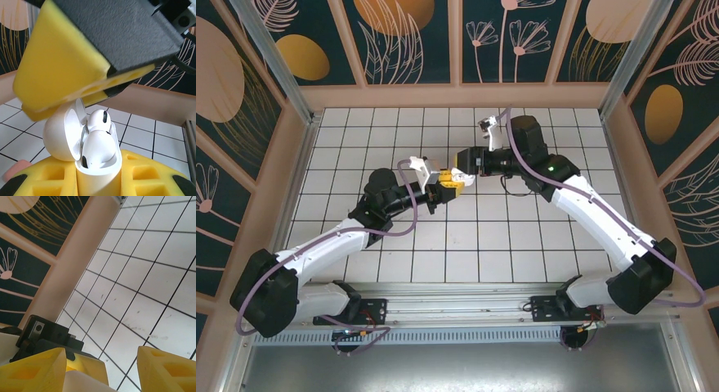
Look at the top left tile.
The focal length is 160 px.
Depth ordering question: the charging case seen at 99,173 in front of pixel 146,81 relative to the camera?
Yes.
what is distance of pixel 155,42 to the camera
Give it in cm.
6.5
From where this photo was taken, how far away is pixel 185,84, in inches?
25.1
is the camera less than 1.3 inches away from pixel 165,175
No.
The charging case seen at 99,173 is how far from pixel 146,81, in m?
0.658
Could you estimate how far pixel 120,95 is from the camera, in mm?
747
